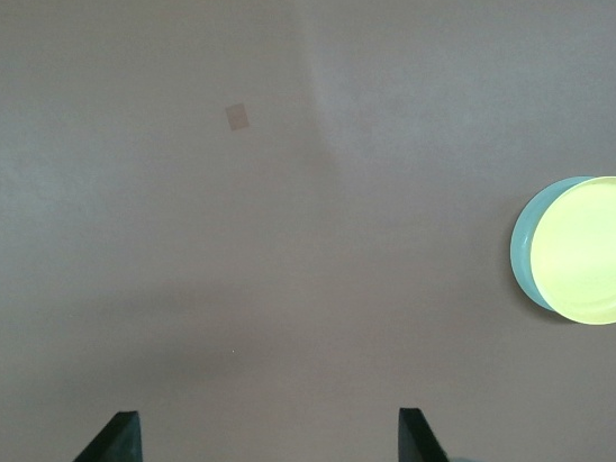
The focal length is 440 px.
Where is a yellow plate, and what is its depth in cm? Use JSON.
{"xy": [594, 237], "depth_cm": 53.7}
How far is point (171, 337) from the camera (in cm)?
58.2
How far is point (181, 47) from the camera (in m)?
0.529
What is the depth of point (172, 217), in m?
0.559
